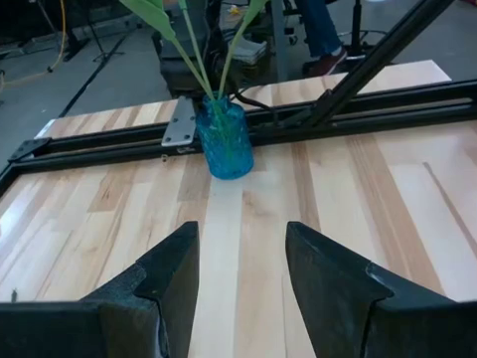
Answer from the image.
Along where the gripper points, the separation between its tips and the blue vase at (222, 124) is 30.1 cm.
